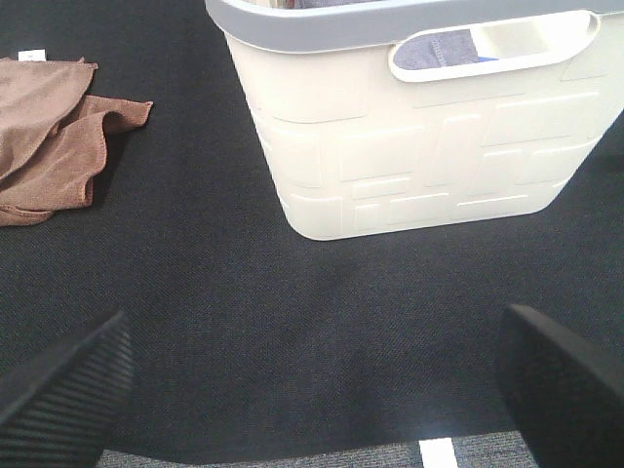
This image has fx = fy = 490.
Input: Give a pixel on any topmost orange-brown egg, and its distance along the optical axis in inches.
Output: not found
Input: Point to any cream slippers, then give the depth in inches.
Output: not in view
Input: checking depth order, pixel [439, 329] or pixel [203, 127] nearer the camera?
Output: pixel [439, 329]
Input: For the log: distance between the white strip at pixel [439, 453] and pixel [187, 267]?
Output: 8.5 inches
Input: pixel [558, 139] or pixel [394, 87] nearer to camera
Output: pixel [394, 87]
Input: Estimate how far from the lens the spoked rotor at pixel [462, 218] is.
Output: not in frame
